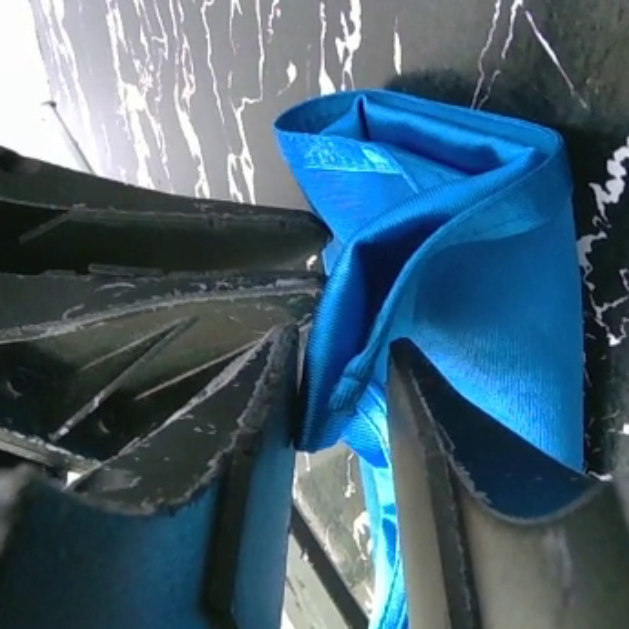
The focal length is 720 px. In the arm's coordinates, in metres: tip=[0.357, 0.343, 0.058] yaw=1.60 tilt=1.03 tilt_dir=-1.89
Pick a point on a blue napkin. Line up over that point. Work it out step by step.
Blue napkin: at (443, 199)
Spot straight below the gripper: (503, 275)
Gap right in the image ~ 0.011 m (measured in the arm's xy plane; from this camera angle, the point appears left of the landing spot)
Gap up in the image ~ 0.036 m
Image right, in the arm's axes = (cos(yaw), sin(yaw)) = (cos(1.60), sin(1.60)) = (-0.029, 1.000)
Image up, in the arm's axes = (-sin(yaw), cos(yaw)) = (-1.000, -0.029)
Move = gap right * image right + gap up * image up = 0.011 * (-0.029, 1.000) + 0.036 * (-1.000, -0.029) = (-0.036, 0.010) m
Target = tip + move = (0.357, 0.343) + (-0.036, 0.010) = (0.321, 0.353) m
Length of the move = sqrt((-0.036)**2 + 0.010**2) = 0.037 m
Lined up already (within 0.02 m)? 0.037 >= 0.02, so no
